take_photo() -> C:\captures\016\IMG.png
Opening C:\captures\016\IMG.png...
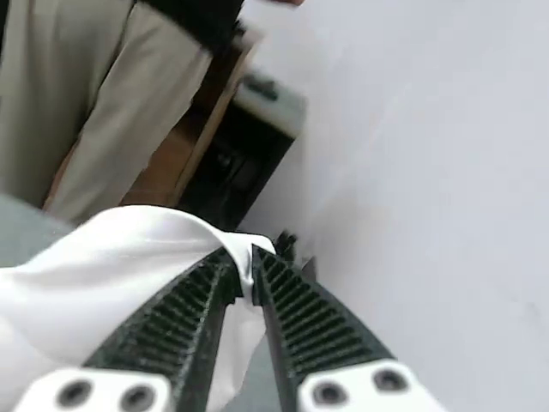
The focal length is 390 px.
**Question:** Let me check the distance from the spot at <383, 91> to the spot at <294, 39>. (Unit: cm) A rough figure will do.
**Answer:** Straight line: 35 centimetres.

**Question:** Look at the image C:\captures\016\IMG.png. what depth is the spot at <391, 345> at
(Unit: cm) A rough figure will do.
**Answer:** 72 centimetres, roughly.

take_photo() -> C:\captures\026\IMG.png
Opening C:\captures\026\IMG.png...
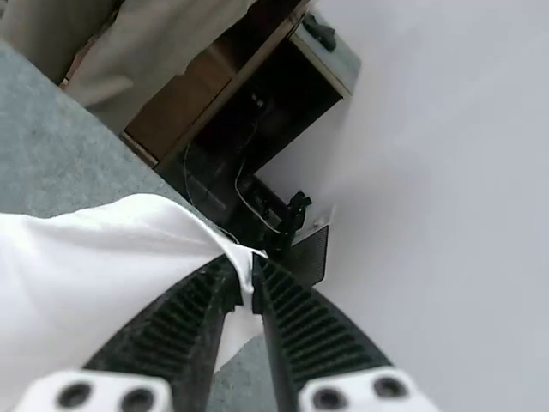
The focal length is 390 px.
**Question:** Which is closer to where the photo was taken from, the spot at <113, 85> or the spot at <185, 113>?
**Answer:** The spot at <113, 85>.

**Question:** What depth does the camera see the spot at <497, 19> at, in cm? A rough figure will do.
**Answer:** Close to 90 centimetres.

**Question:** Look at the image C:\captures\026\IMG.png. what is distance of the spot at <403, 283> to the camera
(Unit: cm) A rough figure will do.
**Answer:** I'd say 70 centimetres.

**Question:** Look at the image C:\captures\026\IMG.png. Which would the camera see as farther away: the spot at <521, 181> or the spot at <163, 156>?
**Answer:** The farther one is the spot at <163, 156>.

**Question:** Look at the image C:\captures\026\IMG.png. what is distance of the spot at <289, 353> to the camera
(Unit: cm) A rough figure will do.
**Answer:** Looks like 9 centimetres.

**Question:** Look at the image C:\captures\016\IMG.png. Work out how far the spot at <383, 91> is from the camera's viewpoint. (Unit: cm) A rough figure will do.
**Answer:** 114 centimetres, roughly.

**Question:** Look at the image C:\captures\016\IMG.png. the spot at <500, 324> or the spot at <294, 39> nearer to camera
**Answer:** The spot at <500, 324>, I think.

